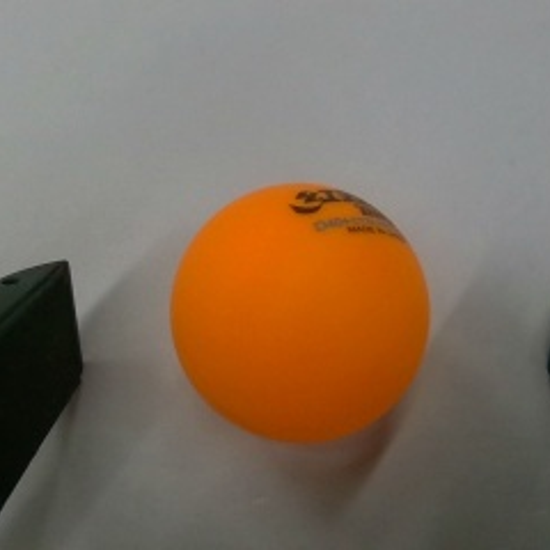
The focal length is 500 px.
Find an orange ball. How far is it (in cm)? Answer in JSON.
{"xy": [301, 312], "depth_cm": 6.5}
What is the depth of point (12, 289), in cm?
7.5
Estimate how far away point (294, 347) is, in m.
0.066
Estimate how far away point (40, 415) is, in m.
0.074
